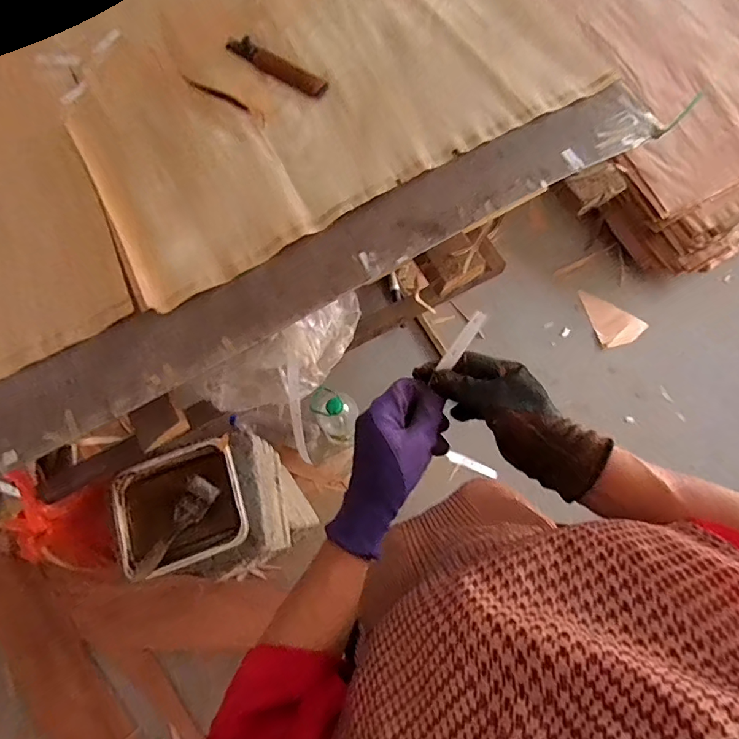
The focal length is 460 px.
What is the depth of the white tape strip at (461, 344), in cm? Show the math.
Opposite edges: (483, 313), (441, 370)
Actual span parallel to the image plane ≈ 5.7 cm
Apparent span = √((483 - 441)² + (370 - 313)²) = 71 px
Depth = focal length · actual span / apparent span = 460 · 5.7 / 71 = 36.9 cm
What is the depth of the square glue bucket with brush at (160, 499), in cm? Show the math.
Opposite edges: (115, 526), (241, 492)
Actual span parallel to the image plane ≈ 19.2 cm
Apparent span = √((241 - 115)² + (526 - 492)²) = 131 px
Depth = focal length · actual span / apparent span = 460 · 19.2 / 131 = 67.4 cm
